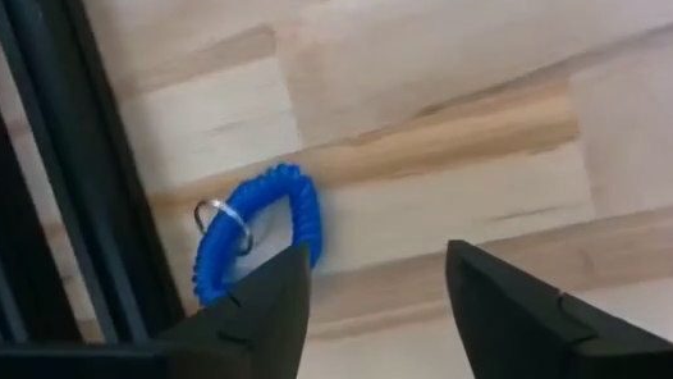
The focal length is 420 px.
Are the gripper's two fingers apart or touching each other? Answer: The gripper's two fingers are apart.
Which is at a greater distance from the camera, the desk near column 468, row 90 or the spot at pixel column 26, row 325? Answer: spot at pixel column 26, row 325
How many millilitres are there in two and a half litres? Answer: There are 2,500 millilitres in two and a half litres.
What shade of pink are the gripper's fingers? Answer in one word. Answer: Black
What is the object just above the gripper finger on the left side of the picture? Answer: It is a blue coiled wrist band with a metal ring on it.
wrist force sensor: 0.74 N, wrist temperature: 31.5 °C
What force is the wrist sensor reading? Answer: The wrist force sensor reads 0.74 N.
